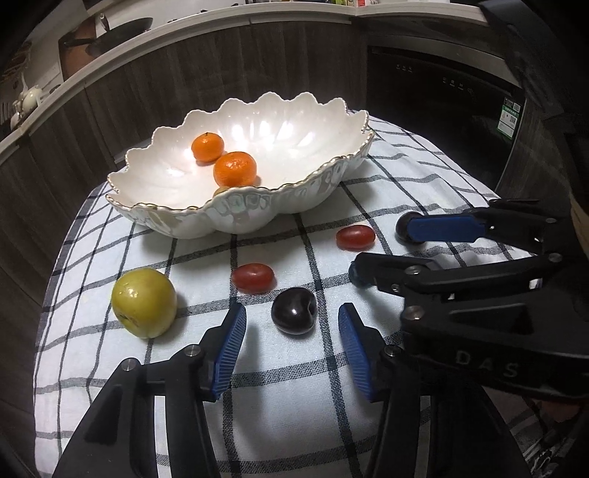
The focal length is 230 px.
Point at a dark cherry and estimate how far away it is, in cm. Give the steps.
Position in the image: (293, 311)
Opposite edges: (293, 287), (293, 335)
Apparent span = 335 - 287 = 48 px
Physical span ~ 2.7 cm
Distance from the camera = focal length * physical span / apparent span = 230 * 2.7 / 48 = 12.9 cm
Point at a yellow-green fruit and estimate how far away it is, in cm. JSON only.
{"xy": [144, 302], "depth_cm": 11.1}
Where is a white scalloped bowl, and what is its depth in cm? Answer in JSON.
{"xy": [177, 184], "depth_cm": 24.7}
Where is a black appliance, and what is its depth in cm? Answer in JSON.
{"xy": [442, 110], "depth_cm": 41.0}
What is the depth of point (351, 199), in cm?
20.9
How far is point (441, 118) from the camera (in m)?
0.429
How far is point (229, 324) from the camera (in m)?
0.097
